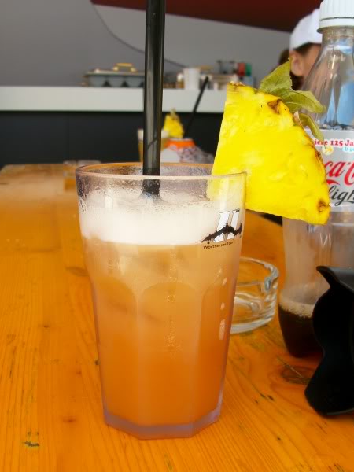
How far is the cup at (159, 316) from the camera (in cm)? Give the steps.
Opposite edges: (162, 164), (162, 436)
Physical size ~ 14.3 cm
Apparent size = 436 - 164 = 272 px
Focal length ~ 620 px
Distance = focal length * physical size / apparent size = 620 * 14.3 / 272 = 32.6 cm
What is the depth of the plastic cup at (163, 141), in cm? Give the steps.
Opposite edges: (141, 128), (141, 161)
Physical size ~ 8.8 cm
Apparent size = 161 - 128 = 33 px
Distance = focal length * physical size / apparent size = 620 * 8.8 / 33 = 165.3 cm
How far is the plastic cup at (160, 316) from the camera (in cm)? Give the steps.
Opposite edges: (162, 164), (162, 437)
Physical size ~ 14.4 cm
Apparent size = 437 - 164 = 273 px
Distance = focal length * physical size / apparent size = 620 * 14.4 / 273 = 32.7 cm
